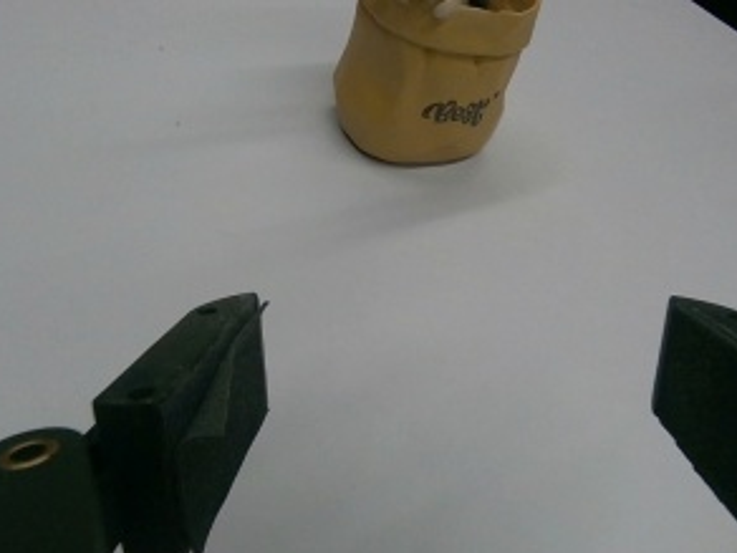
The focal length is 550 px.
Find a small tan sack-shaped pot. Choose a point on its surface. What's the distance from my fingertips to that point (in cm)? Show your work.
Where the fingertips would meet: at (453, 339), depth ~ 11.4 cm
Small tan sack-shaped pot: at (427, 66), depth ~ 23.0 cm
Forward = object depth - fingertip depth = 23.0 - 11.4 = 11.6 cm
Right of the fingertips ~ -0.1 cm
Down from the fingertips ~ -10.7 cm
Straight-line distance = sqrt(forward**2 + right**2 + down**2) = sqrt(11.6**2 + (-0.1)**2 + (-10.7)**2) = 15.8 cm
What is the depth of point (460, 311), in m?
0.220
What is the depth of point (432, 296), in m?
0.222
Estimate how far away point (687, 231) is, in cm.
29.7
